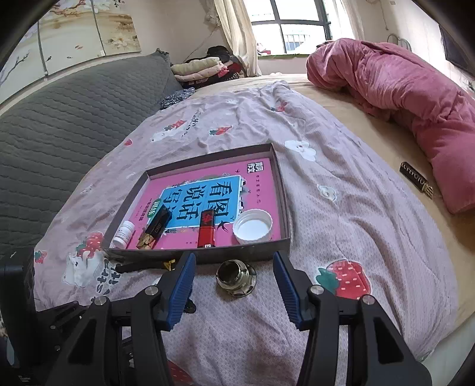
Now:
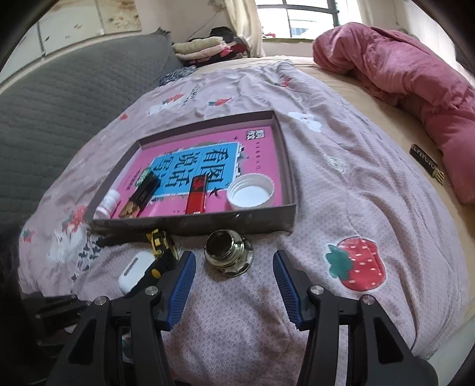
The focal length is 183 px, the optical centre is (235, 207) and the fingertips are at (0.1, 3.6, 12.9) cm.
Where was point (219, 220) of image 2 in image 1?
[228, 252]
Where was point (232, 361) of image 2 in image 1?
[242, 365]
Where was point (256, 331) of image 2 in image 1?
[261, 340]
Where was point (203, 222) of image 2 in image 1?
[214, 253]
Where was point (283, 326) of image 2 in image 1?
[282, 335]
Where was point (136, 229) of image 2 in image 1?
[153, 258]
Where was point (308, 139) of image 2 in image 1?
[302, 171]
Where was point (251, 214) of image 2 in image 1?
[253, 246]
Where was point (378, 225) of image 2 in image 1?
[364, 248]
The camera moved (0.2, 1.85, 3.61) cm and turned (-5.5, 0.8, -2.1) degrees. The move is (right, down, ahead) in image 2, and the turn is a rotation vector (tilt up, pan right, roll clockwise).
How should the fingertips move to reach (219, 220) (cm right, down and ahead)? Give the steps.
Match in image 1: (228, 252)
Lens distortion: too large to triangulate
Estimated depth ≈ 16.8 cm
Right of the camera = (x − centre x) × depth / focal length = (219 − 235) × 16.8 / 183 = -1.5 cm
Down from the camera = (y − centre y) × depth / focal length = (220 − 207) × 16.8 / 183 = 1.2 cm
Offset = (right, down, depth) − fingertips = (-1.5, 1.2, 16.8) − (0.1, 3.6, 12.9) = (-1.6, -2.4, 3.9) cm
Would the fingertips close on that exact spot? no
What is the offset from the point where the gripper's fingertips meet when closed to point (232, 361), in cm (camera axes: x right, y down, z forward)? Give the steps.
Match in image 1: (242, 365)
Lens distortion: too large to triangulate
Estimated depth ≈ 11.1 cm
Right of the camera ≈ -0.2 cm
Down from the camera ≈ 12.6 cm
Offset = (right, down, depth) − fingertips = (-0.2, 12.6, 11.1) − (0.1, 3.6, 12.9) = (-0.3, 9.0, -1.8) cm
Would the fingertips close on that exact spot? no
